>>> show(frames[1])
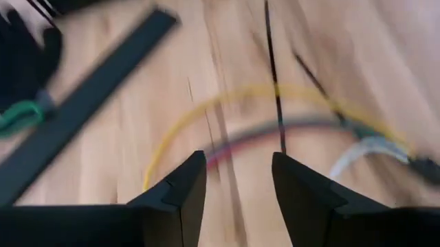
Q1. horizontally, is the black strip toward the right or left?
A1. left

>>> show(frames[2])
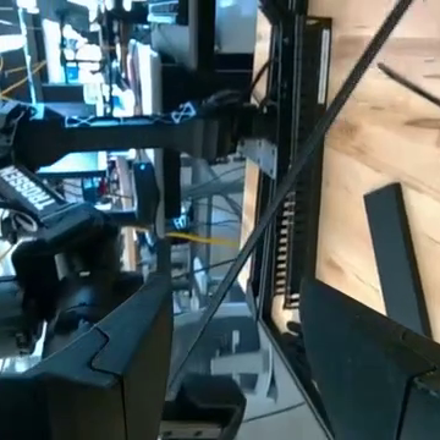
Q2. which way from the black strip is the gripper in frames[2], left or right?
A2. left

